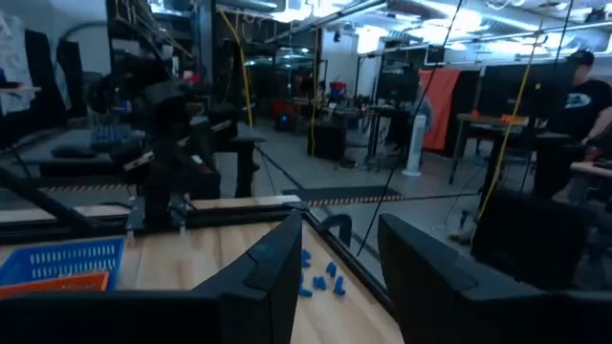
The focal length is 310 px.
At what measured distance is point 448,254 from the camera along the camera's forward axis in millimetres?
73

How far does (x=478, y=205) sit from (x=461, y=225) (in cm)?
70.8

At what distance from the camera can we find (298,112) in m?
5.425

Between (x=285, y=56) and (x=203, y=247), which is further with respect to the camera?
(x=285, y=56)

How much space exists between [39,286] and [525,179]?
3.043m

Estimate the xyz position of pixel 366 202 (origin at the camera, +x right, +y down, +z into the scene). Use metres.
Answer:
(0.621, 0.311, 3.377)

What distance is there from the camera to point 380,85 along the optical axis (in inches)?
167.84

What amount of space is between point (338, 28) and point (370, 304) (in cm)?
537.6

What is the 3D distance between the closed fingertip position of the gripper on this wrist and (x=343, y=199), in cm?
328.6

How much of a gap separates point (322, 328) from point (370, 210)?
9.046 ft

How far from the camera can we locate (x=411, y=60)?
4.957m

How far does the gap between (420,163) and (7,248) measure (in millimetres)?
4716

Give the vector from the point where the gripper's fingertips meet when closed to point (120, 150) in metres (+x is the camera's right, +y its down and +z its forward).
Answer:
(-0.272, -0.050, 0.315)

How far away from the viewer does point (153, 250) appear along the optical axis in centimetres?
62.5

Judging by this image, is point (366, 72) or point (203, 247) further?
point (366, 72)

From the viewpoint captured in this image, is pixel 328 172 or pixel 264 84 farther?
pixel 264 84

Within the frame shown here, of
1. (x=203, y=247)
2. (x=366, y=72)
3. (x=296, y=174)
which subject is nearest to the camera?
(x=203, y=247)

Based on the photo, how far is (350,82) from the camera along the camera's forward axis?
5322 millimetres

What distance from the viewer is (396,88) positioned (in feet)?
13.642

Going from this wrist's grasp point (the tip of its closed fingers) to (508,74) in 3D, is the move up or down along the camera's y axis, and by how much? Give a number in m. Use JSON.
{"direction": "up", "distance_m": 0.837}

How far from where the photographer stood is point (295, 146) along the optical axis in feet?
17.353

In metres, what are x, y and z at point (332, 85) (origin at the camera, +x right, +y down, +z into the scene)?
(0.382, -1.477, 5.209)

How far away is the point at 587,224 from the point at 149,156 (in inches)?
93.98

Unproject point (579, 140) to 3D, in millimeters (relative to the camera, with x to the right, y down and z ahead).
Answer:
(2114, -255, 2398)

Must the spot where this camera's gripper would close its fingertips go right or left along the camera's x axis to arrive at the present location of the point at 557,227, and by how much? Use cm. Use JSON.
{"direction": "right", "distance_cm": 154.6}

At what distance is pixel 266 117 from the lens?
5.679 m

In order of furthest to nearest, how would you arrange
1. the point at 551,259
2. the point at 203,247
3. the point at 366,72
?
the point at 366,72, the point at 551,259, the point at 203,247
